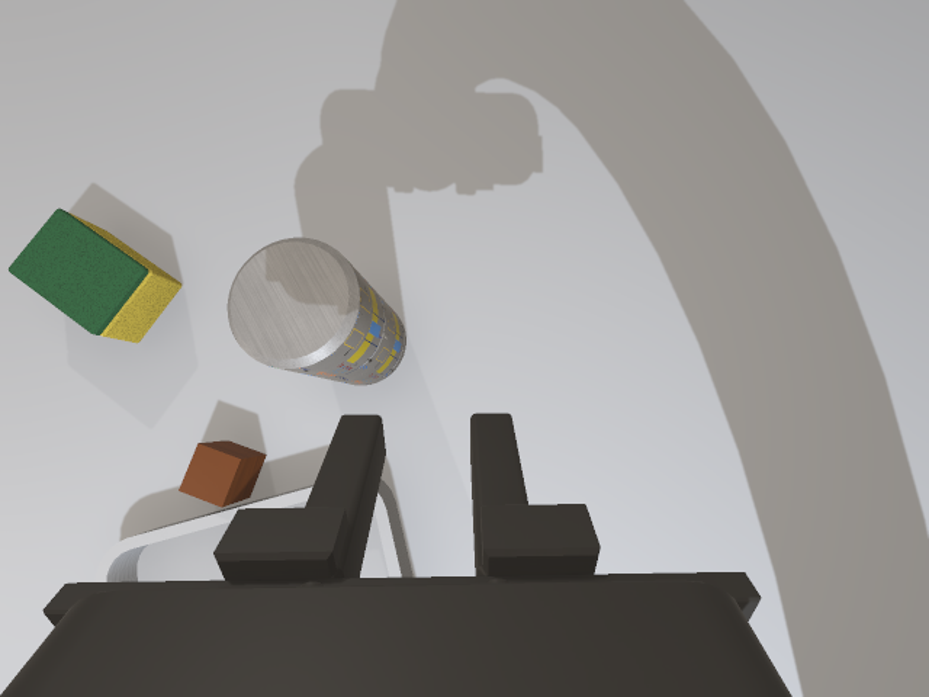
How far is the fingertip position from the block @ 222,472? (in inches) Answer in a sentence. Measured from the fingertips, the block @ 222,472 is 8.4 in away.
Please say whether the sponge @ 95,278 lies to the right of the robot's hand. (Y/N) N
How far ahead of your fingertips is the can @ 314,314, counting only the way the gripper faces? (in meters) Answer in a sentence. The gripper's remaining advance to be level with the can @ 314,314 is 0.077 m.
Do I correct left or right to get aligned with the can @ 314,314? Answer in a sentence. With the gripper as reference, the can @ 314,314 sits to the left.
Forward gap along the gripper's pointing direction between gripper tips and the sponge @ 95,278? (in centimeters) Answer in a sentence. For the fingertips to be even with the sponge @ 95,278, the arm must advance 18.5 cm.
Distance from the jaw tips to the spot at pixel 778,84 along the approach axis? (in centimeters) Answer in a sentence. The approach-axis offset between the TCP and the spot at pixel 778,84 is 28.2 cm.
